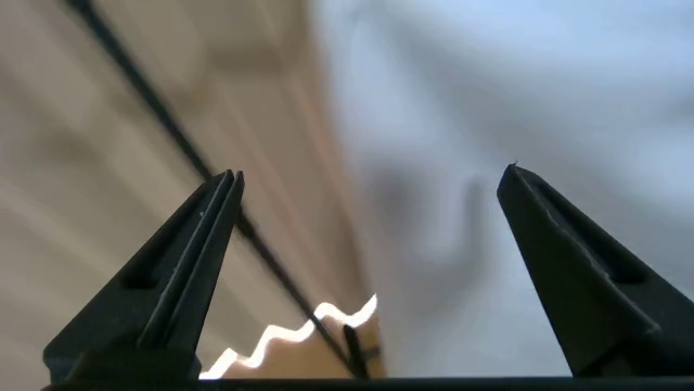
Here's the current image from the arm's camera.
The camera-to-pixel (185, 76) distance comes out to 51.7 cm.
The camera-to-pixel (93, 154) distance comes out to 56.7 cm.
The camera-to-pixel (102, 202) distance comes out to 63.5 cm.
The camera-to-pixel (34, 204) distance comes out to 60.4 cm.
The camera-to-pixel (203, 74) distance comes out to 52.1 cm.
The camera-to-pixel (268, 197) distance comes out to 70.5 cm.
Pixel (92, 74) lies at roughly 48.9 cm from the camera.
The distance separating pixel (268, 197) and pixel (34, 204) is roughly 39.9 cm.
